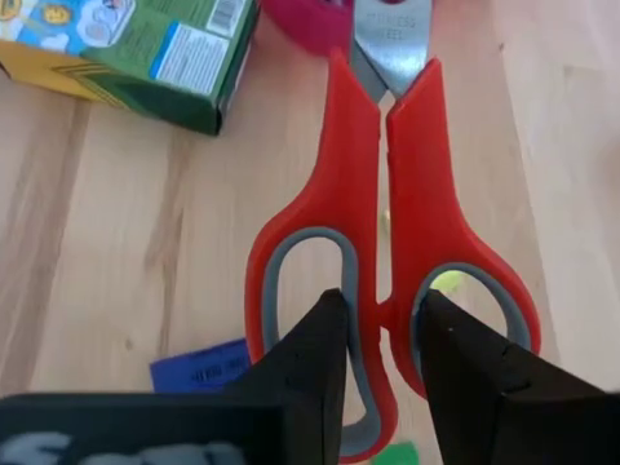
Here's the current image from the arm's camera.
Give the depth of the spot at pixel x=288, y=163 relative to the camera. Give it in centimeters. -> 21.3 cm.
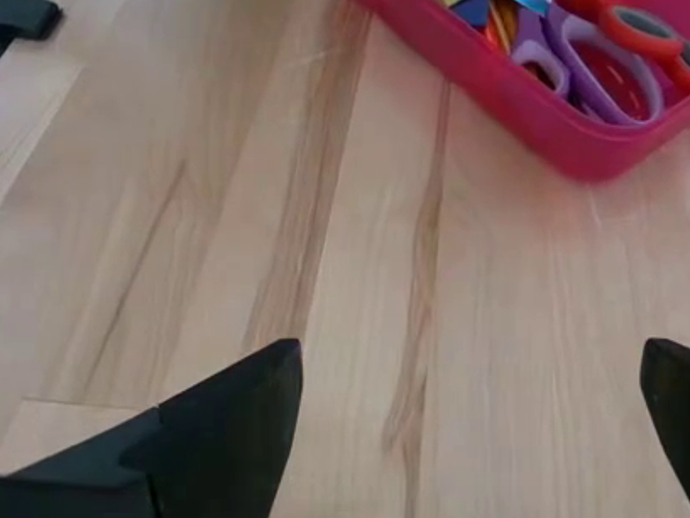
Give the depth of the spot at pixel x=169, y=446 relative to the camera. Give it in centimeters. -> 6.6 cm.
